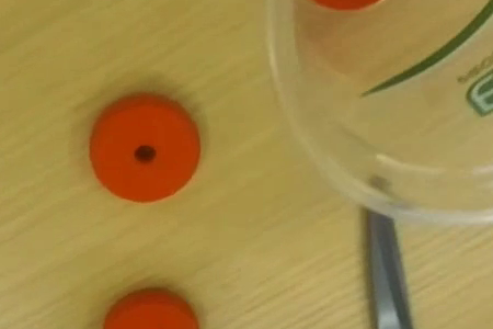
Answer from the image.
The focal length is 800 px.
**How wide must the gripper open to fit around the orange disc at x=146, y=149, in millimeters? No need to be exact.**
36

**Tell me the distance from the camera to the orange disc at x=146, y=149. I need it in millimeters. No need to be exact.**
272

